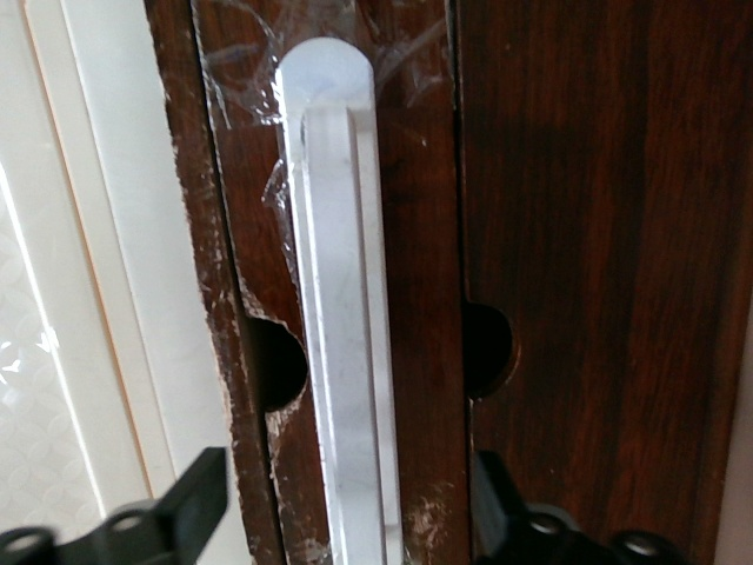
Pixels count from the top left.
Operator: End effector frame, image vertical: up or down toward the silvery bar handle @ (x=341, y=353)?
Robot: Up
